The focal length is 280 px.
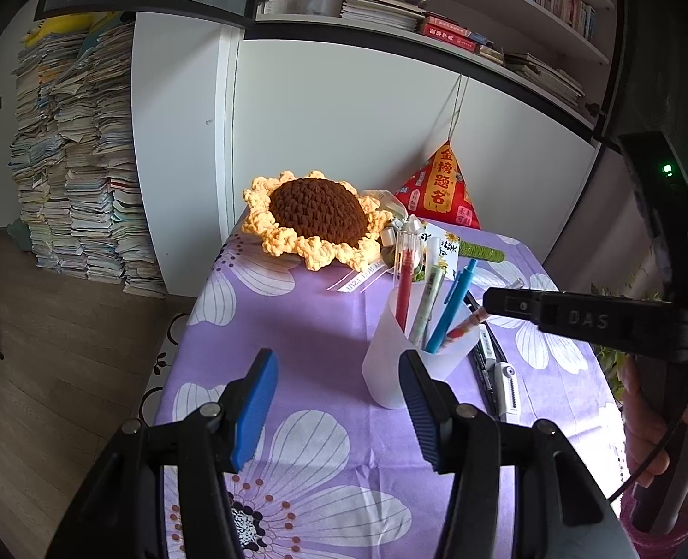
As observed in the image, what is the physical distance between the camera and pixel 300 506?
6.23 inches

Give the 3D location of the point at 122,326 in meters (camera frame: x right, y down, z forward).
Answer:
(-0.785, 0.164, 0.769)

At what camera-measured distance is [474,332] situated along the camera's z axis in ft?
0.640

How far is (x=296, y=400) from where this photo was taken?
22.7cm

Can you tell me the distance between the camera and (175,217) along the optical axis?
64.2cm

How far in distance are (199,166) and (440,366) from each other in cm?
63.5

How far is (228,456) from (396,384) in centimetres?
17.0

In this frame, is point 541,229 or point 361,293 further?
point 541,229

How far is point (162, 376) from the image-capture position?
689 millimetres

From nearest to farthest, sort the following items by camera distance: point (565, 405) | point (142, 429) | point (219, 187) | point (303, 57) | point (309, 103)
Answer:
point (142, 429) < point (565, 405) < point (303, 57) < point (309, 103) < point (219, 187)

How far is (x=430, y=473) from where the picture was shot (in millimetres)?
190

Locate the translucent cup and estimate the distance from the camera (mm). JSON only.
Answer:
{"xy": [387, 367], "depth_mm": 213}

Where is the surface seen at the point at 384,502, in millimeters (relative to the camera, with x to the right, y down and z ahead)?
(32, 174, 168)

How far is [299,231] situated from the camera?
1.077 ft

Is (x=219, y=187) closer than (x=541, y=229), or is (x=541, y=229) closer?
(x=219, y=187)

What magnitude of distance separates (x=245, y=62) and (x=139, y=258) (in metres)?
0.729

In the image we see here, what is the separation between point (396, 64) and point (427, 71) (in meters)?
0.072

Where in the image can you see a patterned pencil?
(468, 327)

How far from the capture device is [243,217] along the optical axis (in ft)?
1.341
